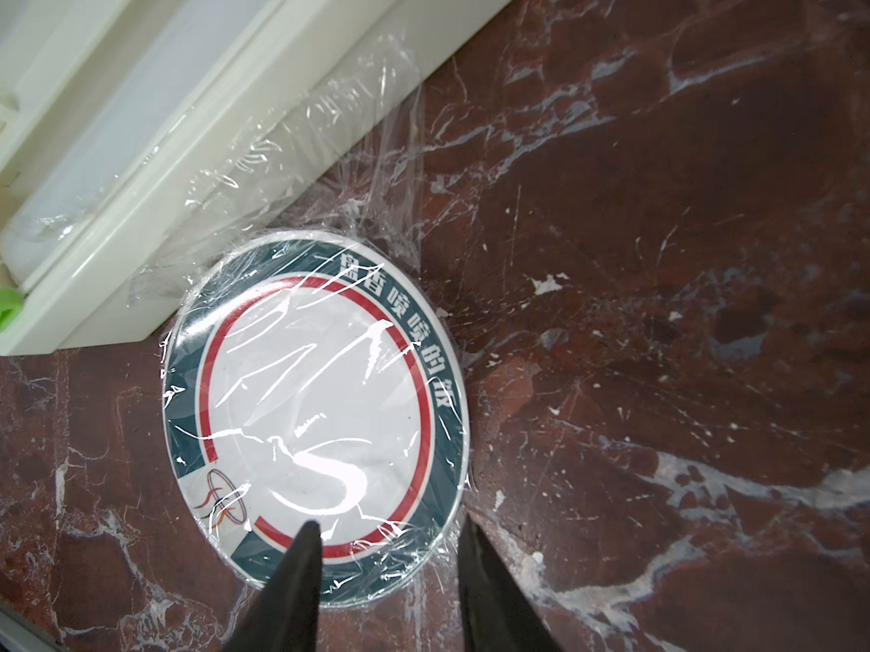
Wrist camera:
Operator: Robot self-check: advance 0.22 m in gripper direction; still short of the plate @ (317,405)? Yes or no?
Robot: no
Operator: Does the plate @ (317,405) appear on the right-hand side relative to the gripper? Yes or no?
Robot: no
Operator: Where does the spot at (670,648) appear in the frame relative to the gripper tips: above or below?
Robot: below
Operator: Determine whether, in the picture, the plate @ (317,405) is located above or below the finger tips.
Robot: above
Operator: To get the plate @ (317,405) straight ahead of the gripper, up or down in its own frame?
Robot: down
